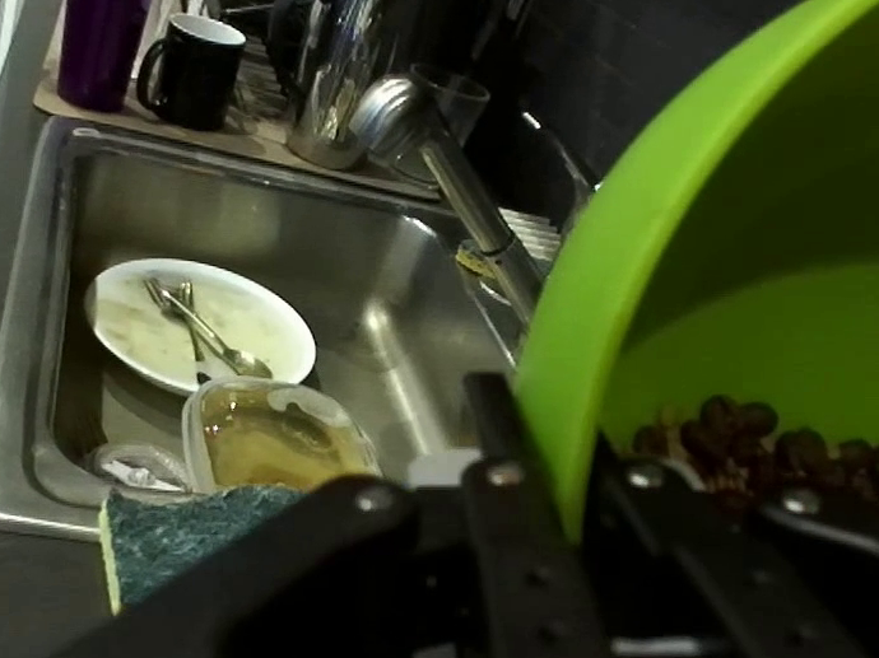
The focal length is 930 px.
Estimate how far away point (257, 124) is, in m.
1.084
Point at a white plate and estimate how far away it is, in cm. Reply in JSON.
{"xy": [261, 326], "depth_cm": 90.8}
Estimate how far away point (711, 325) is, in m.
0.208
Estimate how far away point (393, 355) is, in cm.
98.1
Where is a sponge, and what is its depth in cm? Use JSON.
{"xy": [159, 536], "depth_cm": 45.2}
